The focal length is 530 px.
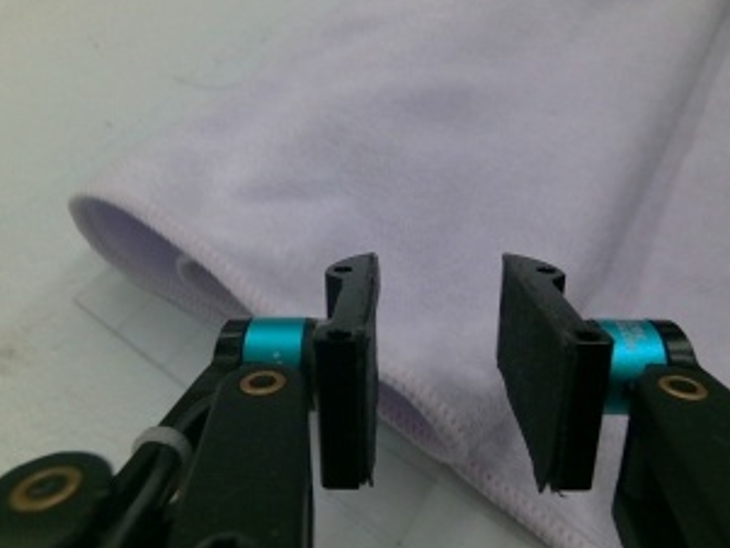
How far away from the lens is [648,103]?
9.06 inches

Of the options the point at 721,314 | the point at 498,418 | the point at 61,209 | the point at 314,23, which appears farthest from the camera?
the point at 314,23

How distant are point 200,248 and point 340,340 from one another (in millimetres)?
104

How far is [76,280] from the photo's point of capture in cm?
19.8

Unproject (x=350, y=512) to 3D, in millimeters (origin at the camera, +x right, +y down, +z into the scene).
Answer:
(-4, 67, 147)

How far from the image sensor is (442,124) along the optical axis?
0.216m

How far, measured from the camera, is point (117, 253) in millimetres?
188

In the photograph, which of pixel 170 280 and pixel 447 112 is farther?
pixel 447 112

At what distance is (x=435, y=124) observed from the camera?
0.216 meters

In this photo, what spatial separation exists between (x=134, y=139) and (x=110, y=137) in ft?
0.039

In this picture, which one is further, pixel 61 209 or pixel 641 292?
pixel 61 209

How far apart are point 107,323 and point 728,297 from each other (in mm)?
219

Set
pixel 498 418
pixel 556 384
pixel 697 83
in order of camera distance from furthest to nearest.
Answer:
1. pixel 697 83
2. pixel 498 418
3. pixel 556 384

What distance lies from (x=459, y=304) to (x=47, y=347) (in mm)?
140

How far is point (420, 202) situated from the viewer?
0.634ft

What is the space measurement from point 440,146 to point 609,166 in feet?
0.226

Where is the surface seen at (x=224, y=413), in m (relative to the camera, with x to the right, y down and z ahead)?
(-0.018, 0.018, 0.067)

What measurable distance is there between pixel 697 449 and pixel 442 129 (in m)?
0.176

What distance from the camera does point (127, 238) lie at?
18.6cm

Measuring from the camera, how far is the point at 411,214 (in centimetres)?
19.0

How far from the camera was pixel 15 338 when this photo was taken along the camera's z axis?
18.5 cm

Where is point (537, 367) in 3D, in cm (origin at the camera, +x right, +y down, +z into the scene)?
(2.9, 1.5, 8.6)

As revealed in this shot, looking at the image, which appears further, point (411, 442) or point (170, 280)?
point (170, 280)
